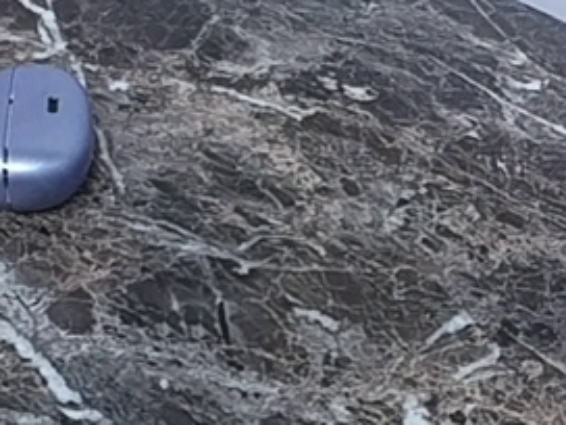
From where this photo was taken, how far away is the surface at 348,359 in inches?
About 9.0 inches from the camera.
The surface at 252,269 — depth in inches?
I'd estimate 9.7 inches.
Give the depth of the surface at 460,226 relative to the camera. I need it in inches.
I'd estimate 11.2 inches.
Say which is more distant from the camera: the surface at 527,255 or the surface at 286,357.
The surface at 527,255 is the more distant one.
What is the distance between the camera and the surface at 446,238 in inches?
10.9 inches, roughly.
